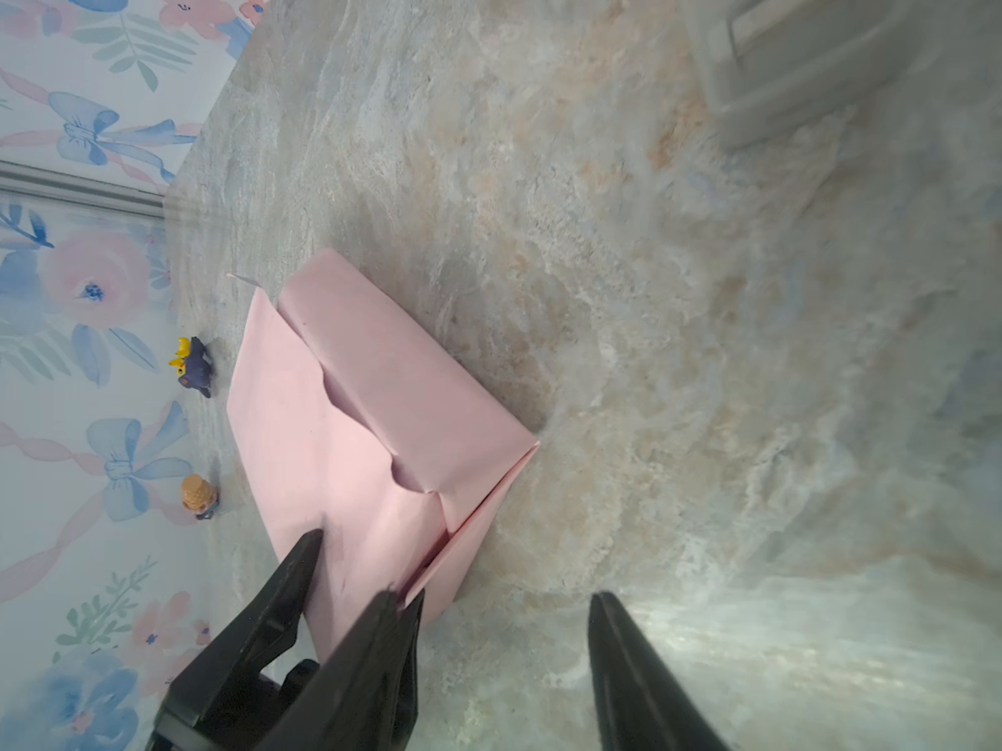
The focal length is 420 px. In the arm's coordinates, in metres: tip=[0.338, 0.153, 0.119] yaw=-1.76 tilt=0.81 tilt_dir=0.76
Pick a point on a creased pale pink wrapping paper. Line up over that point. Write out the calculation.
Creased pale pink wrapping paper: at (410, 413)
Where the gripper would land: (670, 499)
Offset right in the image ≈ -0.090 m
Offset up in the image ≈ 0.032 m
Image right, in the arm's axes = (cos(yaw), sin(yaw)) = (cos(-1.76), sin(-1.76)) = (-0.188, -0.982)
Image up, in the arm's axes = (-sin(yaw), cos(yaw)) = (0.982, -0.188)
Move = offset right × image right + offset up × image up = -0.090 × (-0.188, -0.982) + 0.032 × (0.982, -0.188) = (0.048, 0.082) m
New position = tip + move = (0.338, 0.153) + (0.048, 0.082) = (0.386, 0.235) m
Distance to move = √(0.048² + 0.082²) = 0.095 m
Lined up already (within 0.02 m)? 0.095 ≥ 0.02, so no
